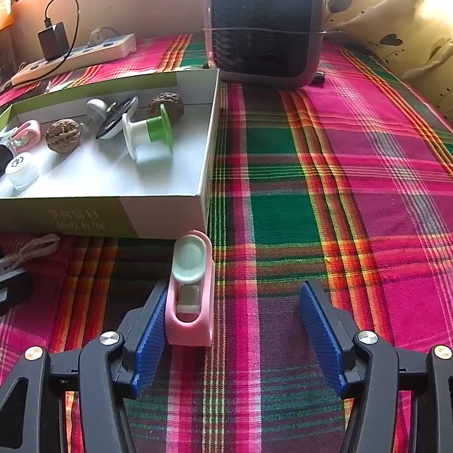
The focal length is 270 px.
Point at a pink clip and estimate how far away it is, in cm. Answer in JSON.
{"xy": [192, 283], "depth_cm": 10.5}
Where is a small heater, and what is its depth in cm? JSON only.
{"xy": [265, 17], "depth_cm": 19.6}
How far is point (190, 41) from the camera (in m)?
0.393
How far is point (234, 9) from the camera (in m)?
0.196
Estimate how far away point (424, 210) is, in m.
0.157
